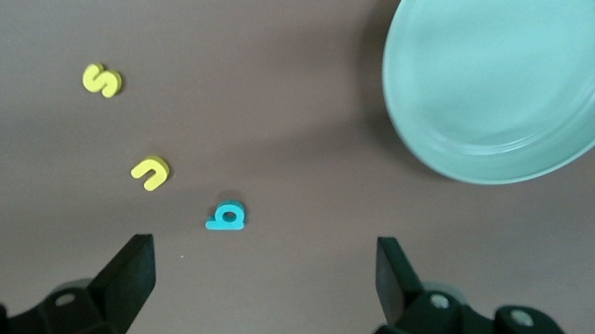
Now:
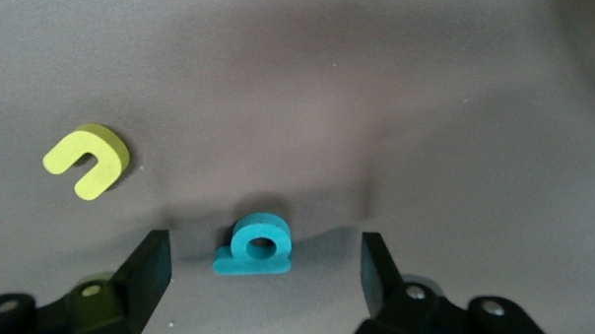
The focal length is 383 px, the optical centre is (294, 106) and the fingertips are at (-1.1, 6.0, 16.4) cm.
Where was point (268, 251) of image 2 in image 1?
[233, 218]
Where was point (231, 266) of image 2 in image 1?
[215, 225]
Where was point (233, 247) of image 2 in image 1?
[216, 216]
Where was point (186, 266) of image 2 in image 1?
[192, 224]
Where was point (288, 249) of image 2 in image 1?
[242, 218]
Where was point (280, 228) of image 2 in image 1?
[239, 207]
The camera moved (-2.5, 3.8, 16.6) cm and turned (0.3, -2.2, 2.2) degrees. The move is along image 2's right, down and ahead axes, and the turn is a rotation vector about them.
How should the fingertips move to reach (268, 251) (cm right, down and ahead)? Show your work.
Same point in image 1: (233, 218)
Lens distortion: small
With the camera's turn undone = (233, 218) rotated by (-0.3, 2.2, -2.2) degrees = (252, 222)
Parallax in y = 222 − 251 = -29 px
Pixels from centre = 222 − 106 = 116 px
Depth = (focal length × move down − pixels from centre × move ahead) ÷ parallax = (383 × 3.8 − 116 × 16.6) ÷ (-29) = (1455.4 − 1925.6) ÷ (-29) = -470.2 ÷ (-29) = 16.2 cm
Right of the camera = (x − centre x) × depth ÷ focal length = (268 − 294) × 16.2 ÷ 383 = -1.1 cm
Down from the camera = (y − centre y) × depth ÷ focal length = (251 − 106) × 16.2 ÷ 383 = 6.1 cm
Offset = (right, down, depth) − fingertips = (-1.1, 6.1, 16.2) − (-1.1, 6.0, 16.4) = (0.0, 0.1, -0.2) cm
Between the fingers? yes
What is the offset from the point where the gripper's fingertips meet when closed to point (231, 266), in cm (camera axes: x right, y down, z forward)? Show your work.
Same point in image 1: (215, 225)
Lens distortion: small
With the camera's turn undone = (215, 225) rotated by (-0.3, 2.2, -2.2) degrees = (235, 229)
Parallax in y = 229 − 266 = -37 px
Pixels from centre = 229 − 106 = 123 px
Depth = (focal length × move down − pixels from centre × move ahead) ÷ parallax = (383 × 3.8 − 123 × 16.6) ÷ (-37) = (1455.4 − 2041.8) ÷ (-37) = -586.4 ÷ (-37) = 15.8 cm
Right of the camera = (x − centre x) × depth ÷ focal length = (231 − 294) × 15.8 ÷ 383 = -2.6 cm
Down from the camera = (y − centre y) × depth ÷ focal length = (266 − 106) × 15.8 ÷ 383 = 6.6 cm
Offset = (right, down, depth) − fingertips = (-2.6, 6.6, 15.8) − (-1.1, 6.0, 16.4) = (-1.5, 0.6, -0.6) cm
Between the fingers? yes
